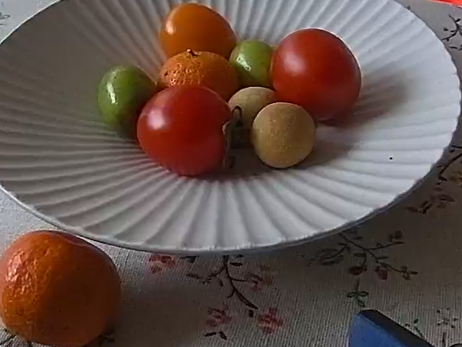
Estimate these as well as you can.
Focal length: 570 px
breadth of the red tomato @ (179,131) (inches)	1.4
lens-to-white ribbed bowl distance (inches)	9.0
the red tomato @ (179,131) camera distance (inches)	8.5
